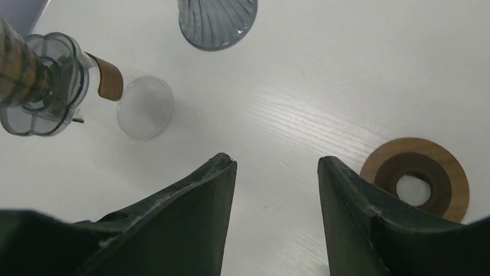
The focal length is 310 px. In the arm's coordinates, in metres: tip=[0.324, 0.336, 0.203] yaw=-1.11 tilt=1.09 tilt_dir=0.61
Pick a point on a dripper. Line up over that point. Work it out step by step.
Dripper: pixel (216, 4)
Spot straight below the gripper: (325, 175)
Gap right in the image ~ -0.116 m
Gap up in the image ~ 0.192 m
Image right, in the arm's axes = (cos(yaw), sin(yaw)) = (cos(-1.11), sin(-1.11)) = (0.445, -0.896)
Image up, in the arm's axes = (-sin(yaw), cos(yaw)) = (0.896, 0.445)
Move = gap right * image right + gap up * image up = -0.116 * (0.445, -0.896) + 0.192 * (0.896, 0.445) = (0.120, 0.189) m
New position = tip + move = (0.324, 0.336) + (0.120, 0.189) = (0.444, 0.525) m
Distance to move = sqrt(0.120**2 + 0.189**2) = 0.224 m
Lined up already (within 0.02 m)? 0.224 >= 0.02, so no
